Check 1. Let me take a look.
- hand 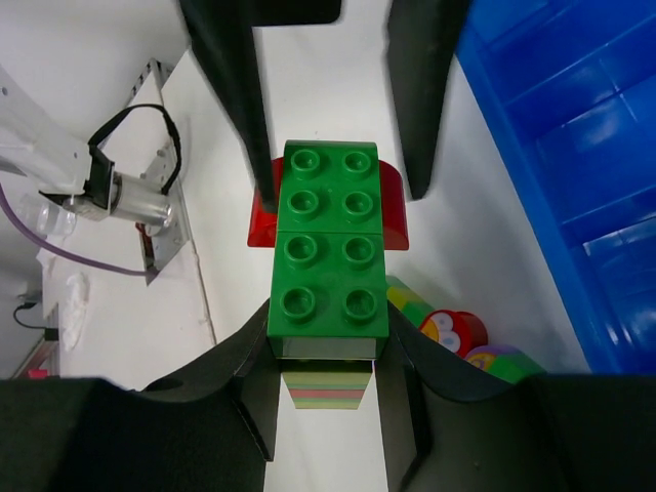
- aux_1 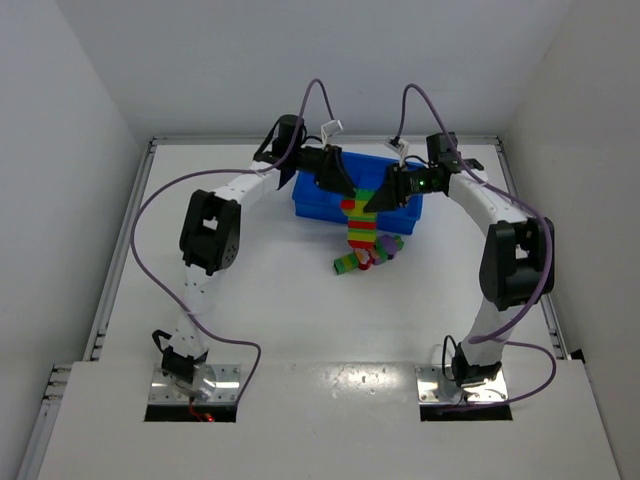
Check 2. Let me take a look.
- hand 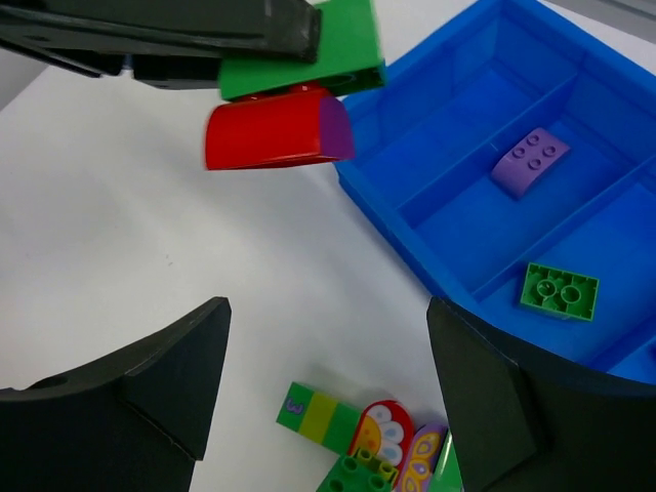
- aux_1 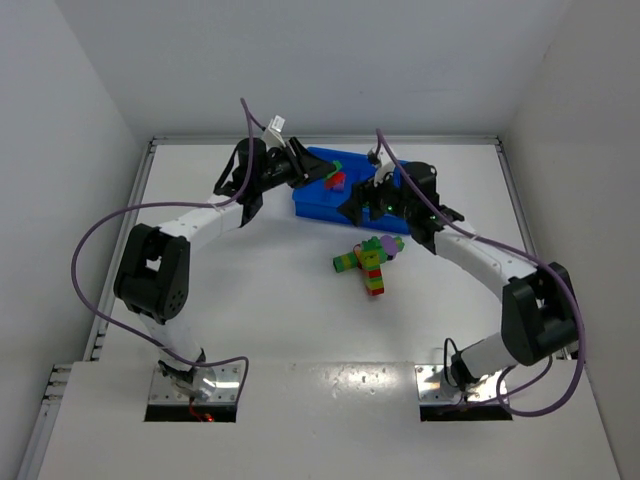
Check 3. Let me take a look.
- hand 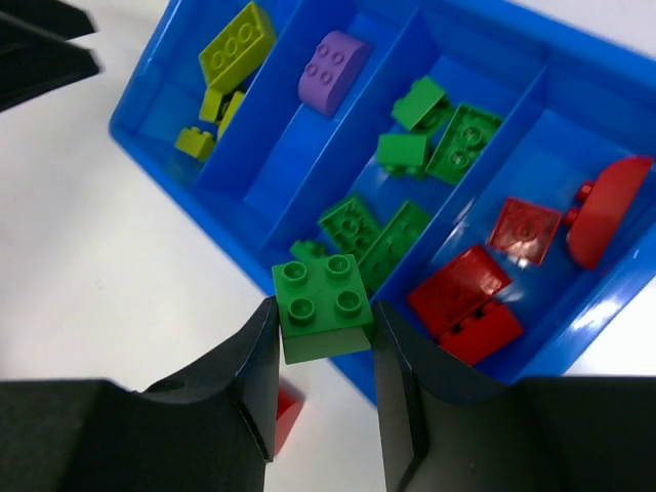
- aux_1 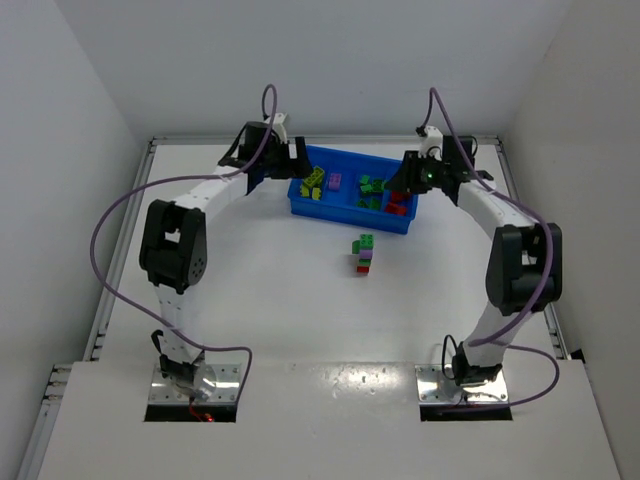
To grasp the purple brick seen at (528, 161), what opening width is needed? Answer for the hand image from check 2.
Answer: Around 3.2 cm.
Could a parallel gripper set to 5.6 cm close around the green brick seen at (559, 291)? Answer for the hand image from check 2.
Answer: Yes.
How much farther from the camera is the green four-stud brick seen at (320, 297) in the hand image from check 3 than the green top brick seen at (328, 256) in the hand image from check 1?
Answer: 2.2 cm.
